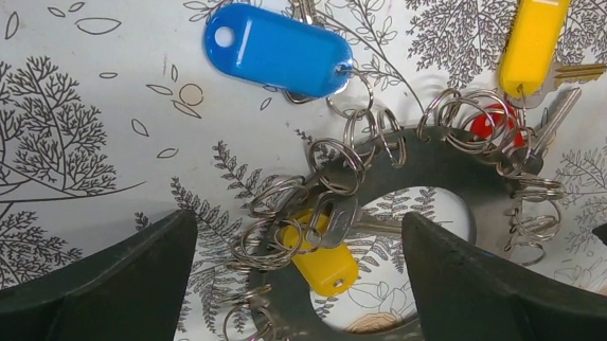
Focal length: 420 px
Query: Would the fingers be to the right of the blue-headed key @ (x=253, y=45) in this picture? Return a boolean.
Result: True
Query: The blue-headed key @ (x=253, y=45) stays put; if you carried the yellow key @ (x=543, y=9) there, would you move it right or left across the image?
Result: left
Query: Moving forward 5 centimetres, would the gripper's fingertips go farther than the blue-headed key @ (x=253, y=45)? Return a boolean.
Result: True
